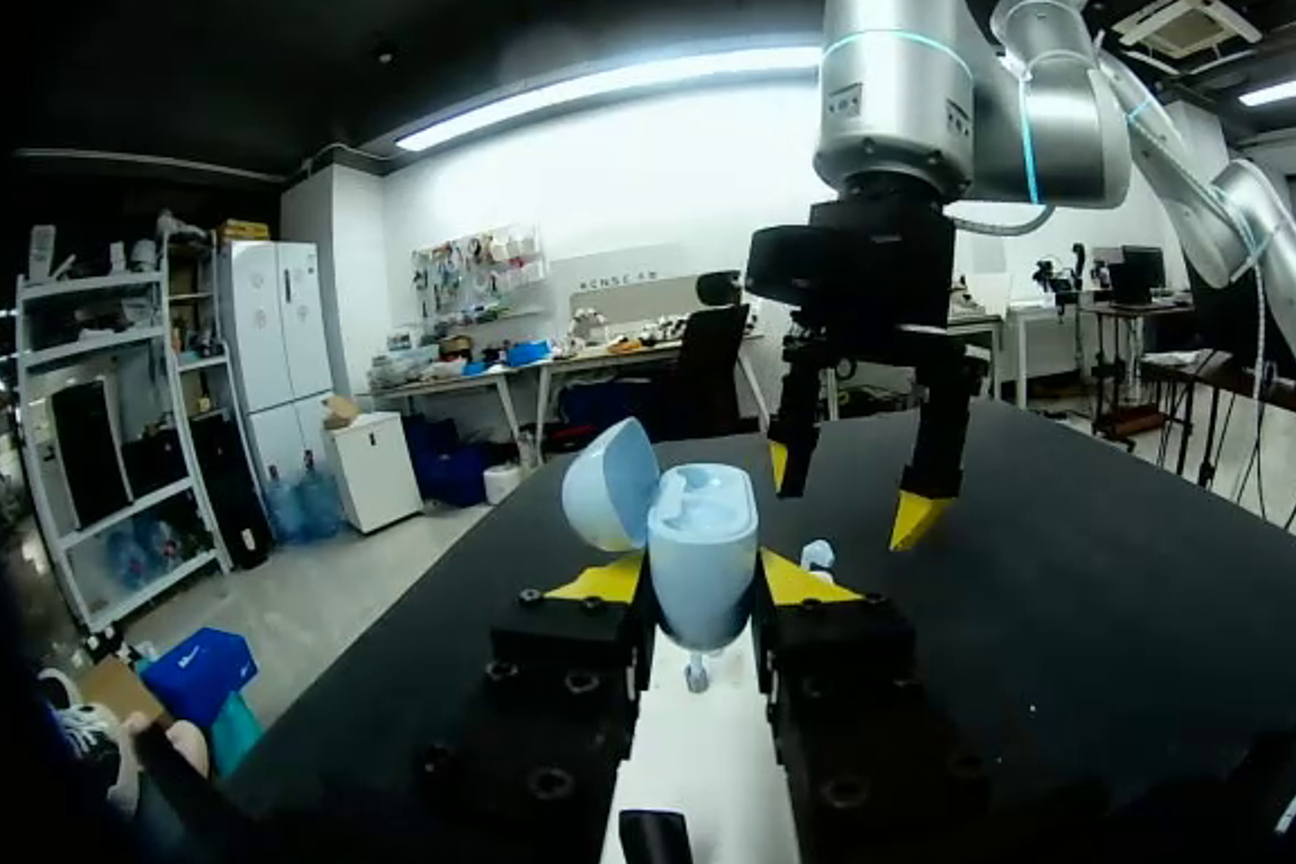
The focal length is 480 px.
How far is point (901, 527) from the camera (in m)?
0.21
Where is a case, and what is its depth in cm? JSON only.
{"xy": [700, 547], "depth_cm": 9.6}
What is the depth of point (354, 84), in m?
2.36
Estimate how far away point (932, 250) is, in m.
0.22
